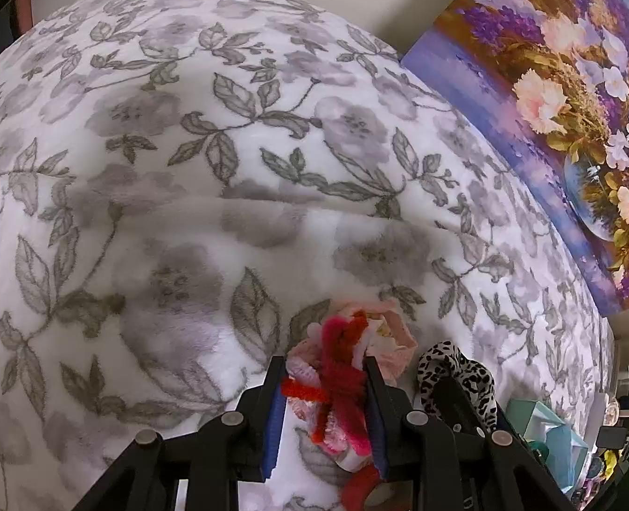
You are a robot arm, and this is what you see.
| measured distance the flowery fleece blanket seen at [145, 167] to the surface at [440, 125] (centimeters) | 27 |
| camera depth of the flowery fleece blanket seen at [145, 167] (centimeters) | 15 |
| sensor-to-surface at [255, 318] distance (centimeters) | 15 |
